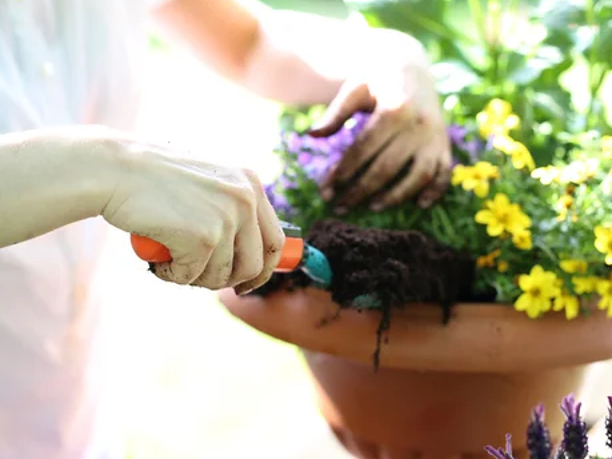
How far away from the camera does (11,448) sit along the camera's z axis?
1.01 metres

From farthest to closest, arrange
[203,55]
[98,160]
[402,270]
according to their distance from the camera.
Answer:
[203,55] > [402,270] > [98,160]

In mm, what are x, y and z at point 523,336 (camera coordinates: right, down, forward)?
(207, 102, 934)

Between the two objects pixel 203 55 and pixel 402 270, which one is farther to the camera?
pixel 203 55

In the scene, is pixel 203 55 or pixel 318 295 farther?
pixel 203 55

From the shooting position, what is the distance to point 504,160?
114 cm

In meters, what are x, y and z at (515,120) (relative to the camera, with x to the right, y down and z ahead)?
(0.24, -0.12, 1.12)

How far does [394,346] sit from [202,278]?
0.99 feet

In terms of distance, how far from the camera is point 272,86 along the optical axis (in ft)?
3.79

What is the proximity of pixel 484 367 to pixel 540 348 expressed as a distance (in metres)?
0.06

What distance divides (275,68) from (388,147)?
20cm

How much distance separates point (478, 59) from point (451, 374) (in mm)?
598

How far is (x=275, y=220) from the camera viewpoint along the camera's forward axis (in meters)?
0.71

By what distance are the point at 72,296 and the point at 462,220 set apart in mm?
416

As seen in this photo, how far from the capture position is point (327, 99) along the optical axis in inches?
44.6

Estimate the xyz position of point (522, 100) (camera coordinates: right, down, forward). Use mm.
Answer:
(286, -171, 1299)

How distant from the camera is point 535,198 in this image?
3.52ft

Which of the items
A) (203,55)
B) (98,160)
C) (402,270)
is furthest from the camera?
(203,55)

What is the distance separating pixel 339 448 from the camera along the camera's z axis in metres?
2.01

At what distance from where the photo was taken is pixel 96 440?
3.69 ft

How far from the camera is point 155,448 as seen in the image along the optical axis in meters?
2.02

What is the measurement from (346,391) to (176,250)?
435 mm

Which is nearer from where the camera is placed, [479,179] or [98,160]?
[98,160]
